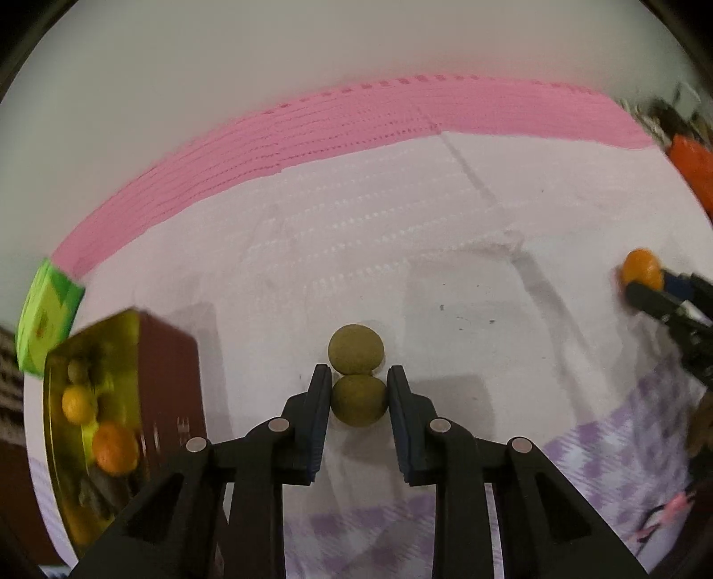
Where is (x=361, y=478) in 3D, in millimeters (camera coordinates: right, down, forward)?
(2, 85, 112)

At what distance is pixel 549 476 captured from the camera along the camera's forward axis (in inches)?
1.78

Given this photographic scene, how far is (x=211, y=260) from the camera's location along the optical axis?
178 mm

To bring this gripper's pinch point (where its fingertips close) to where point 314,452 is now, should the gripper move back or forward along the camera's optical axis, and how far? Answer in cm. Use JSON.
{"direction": "back", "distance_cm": 6.1}

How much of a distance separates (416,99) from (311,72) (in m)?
0.130

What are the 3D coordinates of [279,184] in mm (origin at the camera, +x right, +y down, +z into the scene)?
(-62, -94, 200)

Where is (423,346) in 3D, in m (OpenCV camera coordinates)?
(0.034, 0.023, 0.136)

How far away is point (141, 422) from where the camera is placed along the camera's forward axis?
0.081 meters

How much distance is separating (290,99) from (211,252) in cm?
23.1

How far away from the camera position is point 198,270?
0.176 metres

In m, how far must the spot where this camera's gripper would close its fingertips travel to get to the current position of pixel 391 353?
0.020

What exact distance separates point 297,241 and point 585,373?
197 millimetres

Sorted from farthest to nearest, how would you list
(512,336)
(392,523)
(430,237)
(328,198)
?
(328,198) → (430,237) → (512,336) → (392,523)

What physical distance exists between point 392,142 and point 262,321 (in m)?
0.178

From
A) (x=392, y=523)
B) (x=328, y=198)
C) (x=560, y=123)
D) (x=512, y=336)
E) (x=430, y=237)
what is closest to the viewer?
(x=392, y=523)

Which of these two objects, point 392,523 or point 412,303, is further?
point 412,303

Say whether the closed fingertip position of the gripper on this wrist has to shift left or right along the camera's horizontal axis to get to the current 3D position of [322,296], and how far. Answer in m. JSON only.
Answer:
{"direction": "left", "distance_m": 0.019}

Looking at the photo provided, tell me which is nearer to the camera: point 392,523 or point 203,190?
point 392,523

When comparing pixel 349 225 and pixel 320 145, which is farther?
pixel 320 145

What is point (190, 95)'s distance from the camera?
0.213 m

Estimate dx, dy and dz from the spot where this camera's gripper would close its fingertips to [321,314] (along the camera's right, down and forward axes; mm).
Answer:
(-19, -28, 19)

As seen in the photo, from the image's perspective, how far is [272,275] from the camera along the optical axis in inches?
6.48

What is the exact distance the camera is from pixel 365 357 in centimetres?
11.0

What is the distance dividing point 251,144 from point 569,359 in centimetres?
32.2

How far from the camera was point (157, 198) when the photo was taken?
9.09 inches

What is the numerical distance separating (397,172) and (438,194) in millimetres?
38

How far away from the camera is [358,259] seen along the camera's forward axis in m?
0.161
